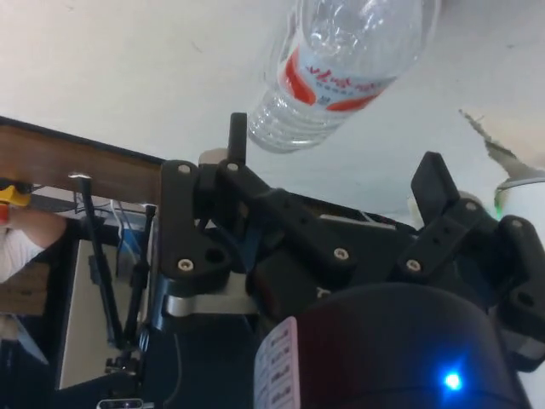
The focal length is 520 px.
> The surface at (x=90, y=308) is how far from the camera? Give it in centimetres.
134.2 cm
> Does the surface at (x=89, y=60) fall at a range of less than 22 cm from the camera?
no
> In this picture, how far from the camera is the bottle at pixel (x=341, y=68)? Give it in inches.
9.6 in
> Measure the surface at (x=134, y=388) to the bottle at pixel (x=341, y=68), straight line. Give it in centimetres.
93.6 cm
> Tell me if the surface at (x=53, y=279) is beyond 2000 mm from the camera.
yes
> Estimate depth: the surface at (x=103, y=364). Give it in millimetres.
1408 mm
